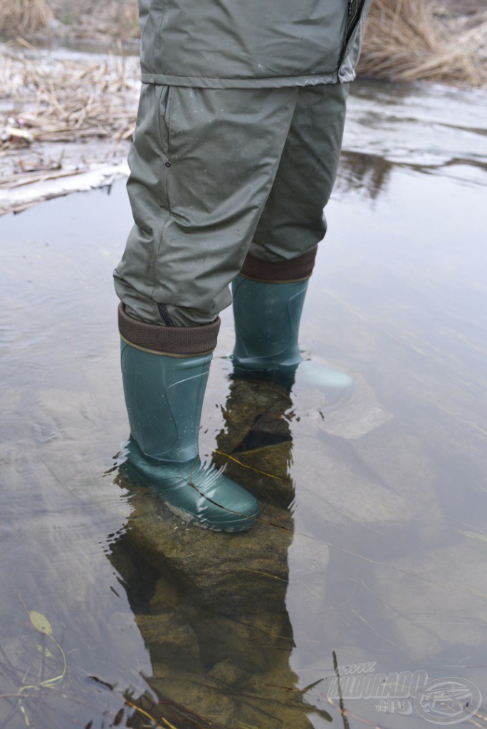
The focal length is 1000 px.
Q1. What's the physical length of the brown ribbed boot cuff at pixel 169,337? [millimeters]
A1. ~170 millimeters

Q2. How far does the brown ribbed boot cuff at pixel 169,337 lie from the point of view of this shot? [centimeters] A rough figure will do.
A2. ~172 centimeters

